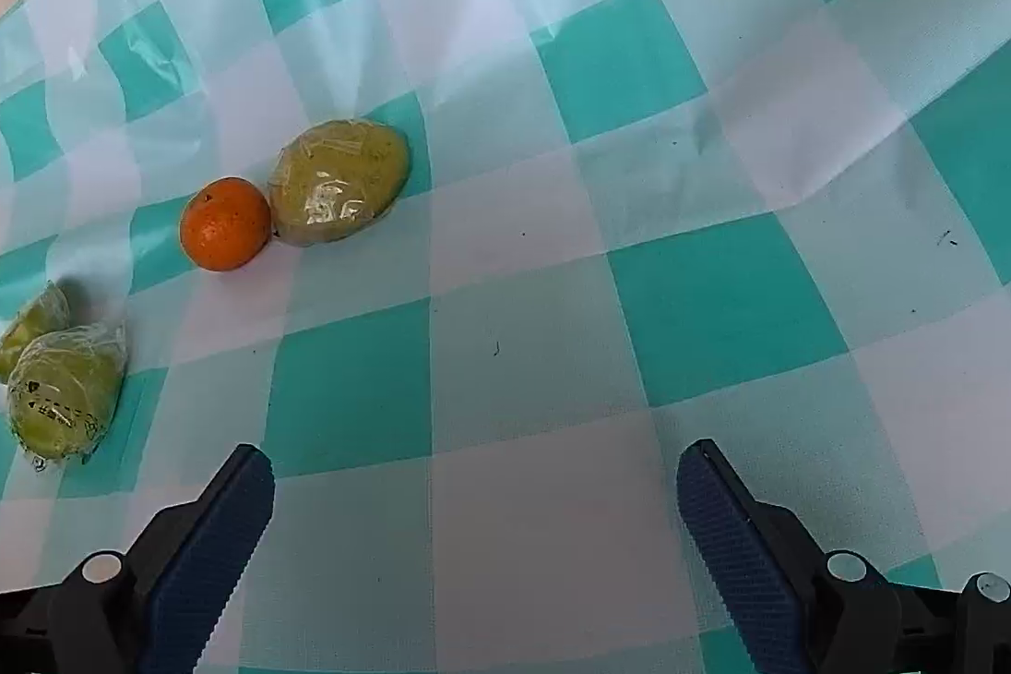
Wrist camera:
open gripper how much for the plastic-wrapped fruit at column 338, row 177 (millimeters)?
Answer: Looks like 58 mm.
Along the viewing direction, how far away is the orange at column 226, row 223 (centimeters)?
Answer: Depth: 21.3 cm.
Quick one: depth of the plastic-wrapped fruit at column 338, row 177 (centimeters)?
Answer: Close to 21.1 cm.
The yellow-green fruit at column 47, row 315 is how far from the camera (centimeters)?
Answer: Depth: 21.2 cm.
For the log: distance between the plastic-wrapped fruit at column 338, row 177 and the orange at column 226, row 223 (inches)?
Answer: Roughly 2.0 in.
